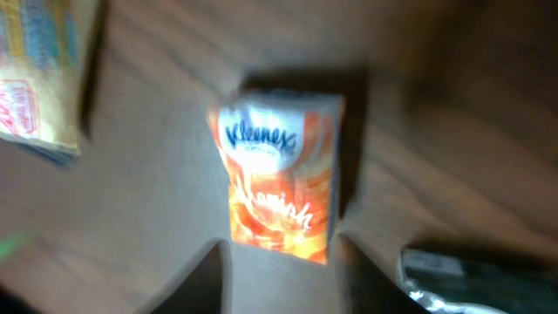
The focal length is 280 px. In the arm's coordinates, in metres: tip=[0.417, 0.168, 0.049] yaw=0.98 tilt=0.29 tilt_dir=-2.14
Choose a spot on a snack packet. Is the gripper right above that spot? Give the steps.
Snack packet: pixel (45, 25)
Where the gripper would land: (294, 215)
Error right in the picture ≈ -0.108 m
Error up in the picture ≈ 0.072 m
Picture right, in the arm's axes = (cos(yaw), sin(yaw)) = (cos(0.98), sin(0.98)) = (0.557, 0.830)
Picture up, in the arm's axes = (-sin(yaw), cos(yaw)) = (-0.830, 0.557)
Move = error right * picture right + error up * picture up = -0.108 * (0.557, 0.830) + 0.072 * (-0.830, 0.557) = (-0.120, -0.050) m
Goal = tip + move = (0.417, 0.168) + (-0.120, -0.050) = (0.297, 0.118) m
Length of the move = sqrt((-0.120)^2 + (-0.050)^2) = 0.130 m
Lined up (within 0.02 m)? 0.130 >= 0.02, so no
